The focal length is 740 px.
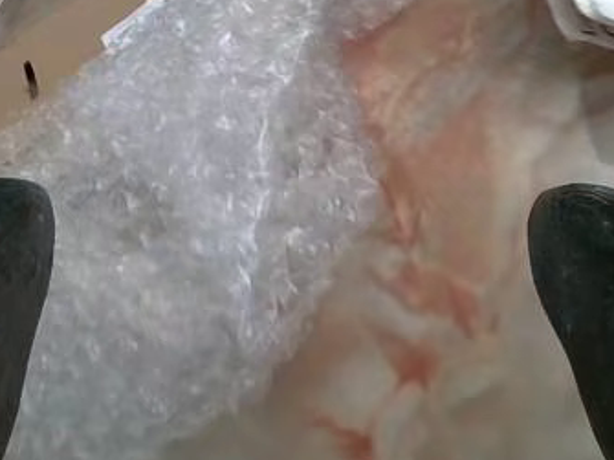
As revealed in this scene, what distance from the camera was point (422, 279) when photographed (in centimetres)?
18.8

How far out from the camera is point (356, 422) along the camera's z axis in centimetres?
17.6

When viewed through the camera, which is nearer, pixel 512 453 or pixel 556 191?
pixel 556 191

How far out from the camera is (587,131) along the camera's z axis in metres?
0.19

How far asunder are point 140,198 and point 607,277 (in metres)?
0.11

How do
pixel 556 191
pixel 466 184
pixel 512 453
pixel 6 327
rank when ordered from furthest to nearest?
pixel 466 184 → pixel 512 453 → pixel 556 191 → pixel 6 327

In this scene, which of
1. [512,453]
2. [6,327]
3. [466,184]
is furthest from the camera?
[466,184]

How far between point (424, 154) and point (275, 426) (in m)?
0.08

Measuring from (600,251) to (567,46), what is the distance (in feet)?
0.45

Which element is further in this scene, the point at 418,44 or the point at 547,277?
the point at 418,44

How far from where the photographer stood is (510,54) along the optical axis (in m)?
0.22

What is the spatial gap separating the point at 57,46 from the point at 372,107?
19.4cm

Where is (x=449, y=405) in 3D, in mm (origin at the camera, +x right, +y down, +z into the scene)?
(31, 38, 169)

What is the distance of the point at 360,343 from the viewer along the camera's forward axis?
0.19 metres

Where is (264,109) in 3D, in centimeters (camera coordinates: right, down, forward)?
(-1.0, -2.8, 16.9)

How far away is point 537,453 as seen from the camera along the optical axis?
0.15m

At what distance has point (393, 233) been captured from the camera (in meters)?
0.20

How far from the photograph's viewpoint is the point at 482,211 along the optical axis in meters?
0.19

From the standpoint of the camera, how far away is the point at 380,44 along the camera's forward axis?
243 mm

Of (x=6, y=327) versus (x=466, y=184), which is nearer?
(x=6, y=327)

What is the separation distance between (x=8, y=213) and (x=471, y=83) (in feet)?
0.53

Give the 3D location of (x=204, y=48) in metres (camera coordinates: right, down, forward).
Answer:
(-0.026, -0.046, 0.184)
